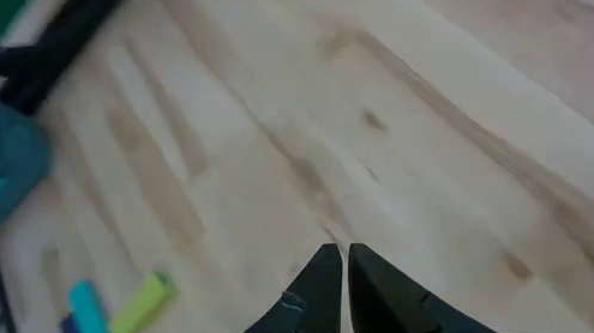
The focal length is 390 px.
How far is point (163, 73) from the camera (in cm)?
42.4
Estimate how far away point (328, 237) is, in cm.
30.2
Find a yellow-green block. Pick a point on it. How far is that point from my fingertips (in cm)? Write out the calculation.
Where the fingertips would meet: pixel (350, 264), depth: about 10.9 cm
Yellow-green block: pixel (138, 312), depth: about 35.6 cm
Forward = object depth - fingertip depth = 35.6 - 10.9 = 24.7 cm
Right of the fingertips: about -17.0 cm
Down from the fingertips: about 8.6 cm
Distance = sqrt(forward^2 + right^2 + down^2) = sqrt(24.7^2 + (-17.0)^2 + 8.6^2) = 31.2 cm
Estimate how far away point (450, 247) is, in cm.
26.1
